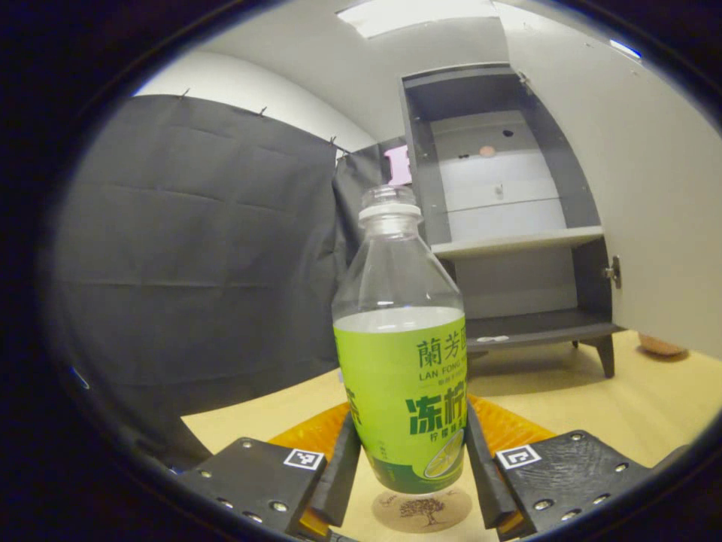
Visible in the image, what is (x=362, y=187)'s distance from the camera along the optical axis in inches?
35.38

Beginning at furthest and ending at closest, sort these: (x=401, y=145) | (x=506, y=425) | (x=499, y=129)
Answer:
(x=401, y=145), (x=499, y=129), (x=506, y=425)

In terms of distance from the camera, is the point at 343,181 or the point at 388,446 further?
the point at 343,181

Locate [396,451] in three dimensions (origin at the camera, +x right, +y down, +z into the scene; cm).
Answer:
(1.1, 9.2, 7.9)

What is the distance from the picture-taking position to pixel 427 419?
3.08 inches

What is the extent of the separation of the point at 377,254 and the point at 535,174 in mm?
486

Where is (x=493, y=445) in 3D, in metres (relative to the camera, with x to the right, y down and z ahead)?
(0.051, 0.084, 0.064)

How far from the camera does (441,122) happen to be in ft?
1.565

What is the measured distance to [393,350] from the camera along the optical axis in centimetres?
8.2

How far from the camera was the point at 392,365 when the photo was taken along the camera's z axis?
8.2 cm

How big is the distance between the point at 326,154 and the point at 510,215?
918 mm

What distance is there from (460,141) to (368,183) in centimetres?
48.1

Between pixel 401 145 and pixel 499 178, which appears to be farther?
pixel 401 145

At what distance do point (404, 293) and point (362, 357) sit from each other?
33 mm

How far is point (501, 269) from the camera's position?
0.427 m

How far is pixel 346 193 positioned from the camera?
932mm

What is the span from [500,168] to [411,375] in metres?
0.514

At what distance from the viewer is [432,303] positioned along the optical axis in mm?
88

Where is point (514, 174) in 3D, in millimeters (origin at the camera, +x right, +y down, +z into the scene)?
(309, -236, 388)

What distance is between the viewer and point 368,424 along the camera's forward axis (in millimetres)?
86

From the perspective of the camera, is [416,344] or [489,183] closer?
[416,344]

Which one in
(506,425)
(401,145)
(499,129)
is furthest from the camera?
(401,145)

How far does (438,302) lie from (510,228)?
41.3cm
